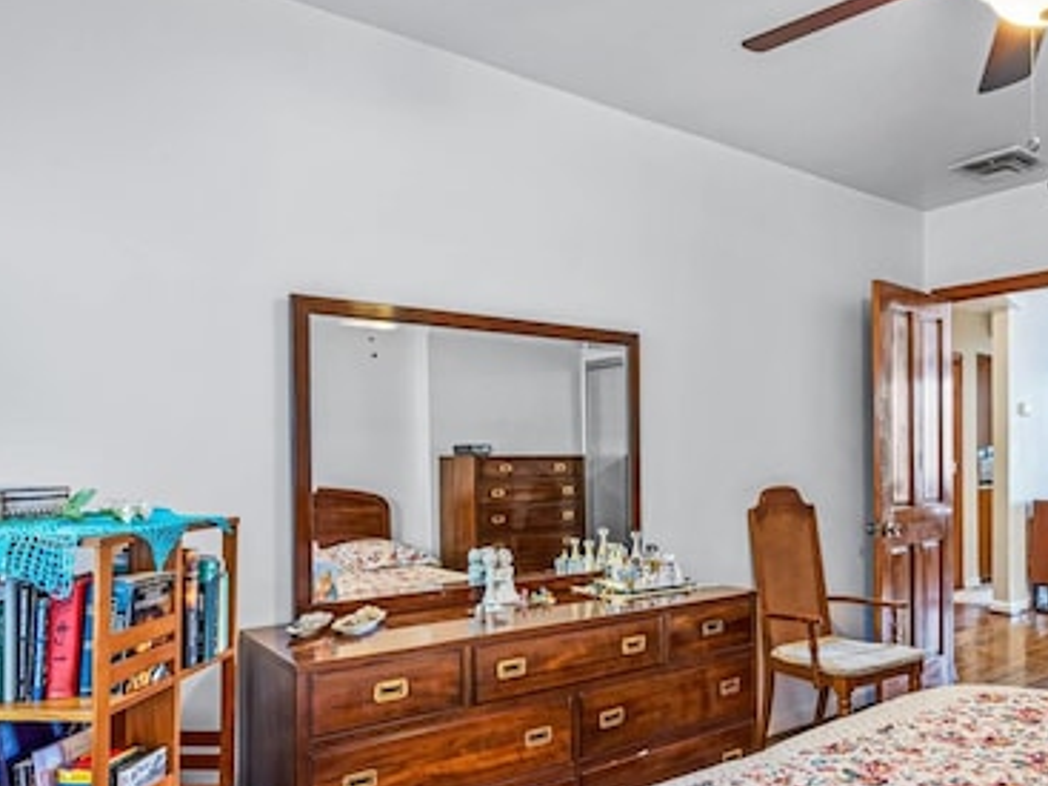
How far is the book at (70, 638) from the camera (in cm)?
168.2
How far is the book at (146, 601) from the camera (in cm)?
179.3
